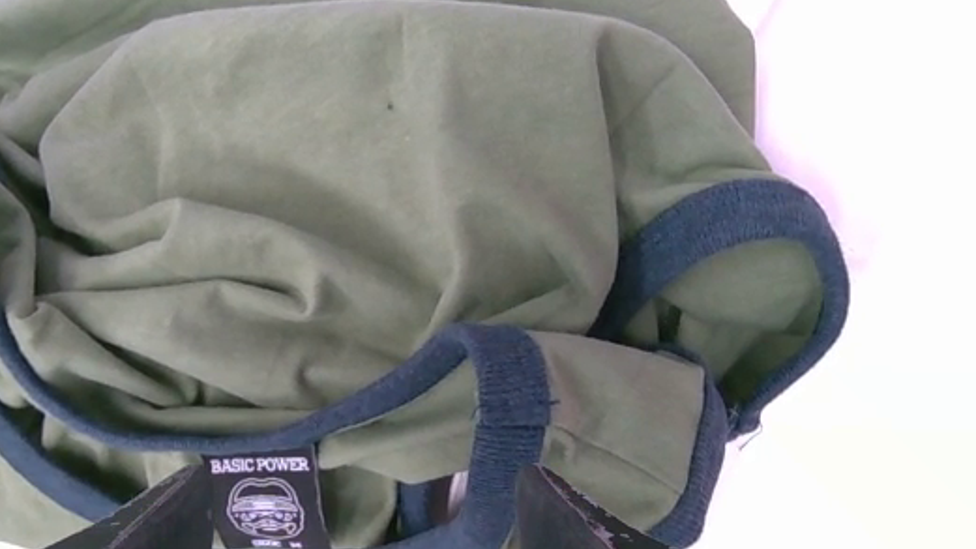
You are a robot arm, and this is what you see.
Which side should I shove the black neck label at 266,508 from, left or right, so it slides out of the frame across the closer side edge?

right

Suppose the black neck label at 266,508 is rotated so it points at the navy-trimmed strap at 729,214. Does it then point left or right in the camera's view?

right

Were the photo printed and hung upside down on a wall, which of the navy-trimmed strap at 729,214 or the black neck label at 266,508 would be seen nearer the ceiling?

the black neck label

